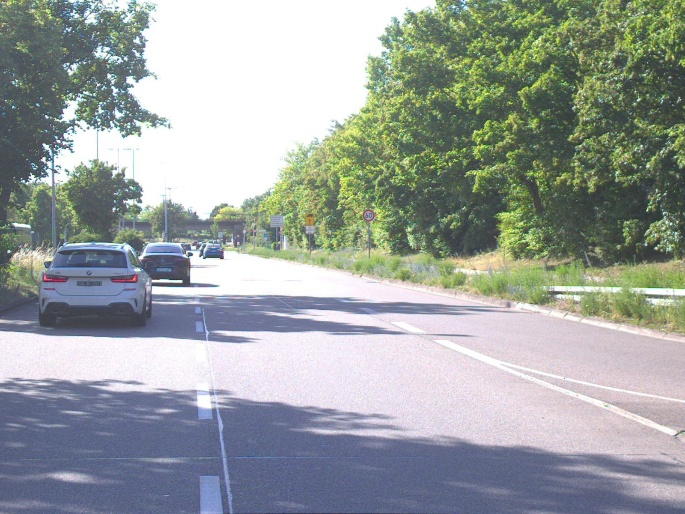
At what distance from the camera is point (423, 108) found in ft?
174

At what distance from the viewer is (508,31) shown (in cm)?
5083

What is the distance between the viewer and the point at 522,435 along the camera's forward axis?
11545 mm

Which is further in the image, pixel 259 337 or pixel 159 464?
pixel 259 337

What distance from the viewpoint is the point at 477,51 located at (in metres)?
54.2

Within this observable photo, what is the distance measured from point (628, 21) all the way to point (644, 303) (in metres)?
12.3

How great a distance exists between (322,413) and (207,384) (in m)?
2.72

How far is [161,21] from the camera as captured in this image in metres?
45.0

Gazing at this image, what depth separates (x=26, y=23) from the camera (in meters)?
33.8

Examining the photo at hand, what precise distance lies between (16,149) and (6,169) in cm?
50

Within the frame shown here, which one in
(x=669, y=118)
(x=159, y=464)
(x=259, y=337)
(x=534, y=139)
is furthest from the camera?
(x=534, y=139)

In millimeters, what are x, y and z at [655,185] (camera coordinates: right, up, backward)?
(9372, 2123, -44131)

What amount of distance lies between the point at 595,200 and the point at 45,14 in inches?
815

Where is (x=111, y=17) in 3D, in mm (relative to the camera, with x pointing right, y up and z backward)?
(-7119, 7305, -45001)

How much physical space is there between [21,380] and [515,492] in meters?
7.97

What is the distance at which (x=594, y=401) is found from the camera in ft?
46.2

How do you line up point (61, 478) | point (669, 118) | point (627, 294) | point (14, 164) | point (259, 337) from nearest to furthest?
1. point (61, 478)
2. point (259, 337)
3. point (627, 294)
4. point (14, 164)
5. point (669, 118)

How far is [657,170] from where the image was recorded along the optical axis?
37.1 meters

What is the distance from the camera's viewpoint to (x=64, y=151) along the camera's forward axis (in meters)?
34.9

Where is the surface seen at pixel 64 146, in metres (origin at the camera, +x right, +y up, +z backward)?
(-6.63, 2.62, -34.88)

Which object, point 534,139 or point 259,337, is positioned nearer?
point 259,337

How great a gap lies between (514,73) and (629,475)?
1555 inches
